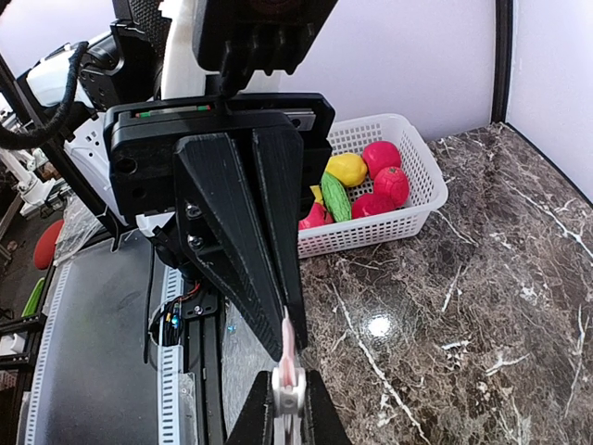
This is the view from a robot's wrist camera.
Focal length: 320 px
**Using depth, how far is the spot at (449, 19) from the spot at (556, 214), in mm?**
434 mm

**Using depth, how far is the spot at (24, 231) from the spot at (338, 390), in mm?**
3759 mm

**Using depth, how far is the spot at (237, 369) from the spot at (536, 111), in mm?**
781 mm

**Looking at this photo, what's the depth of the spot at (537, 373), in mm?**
293 mm

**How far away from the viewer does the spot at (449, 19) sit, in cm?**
50.1 cm

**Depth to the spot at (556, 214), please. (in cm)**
42.7 cm

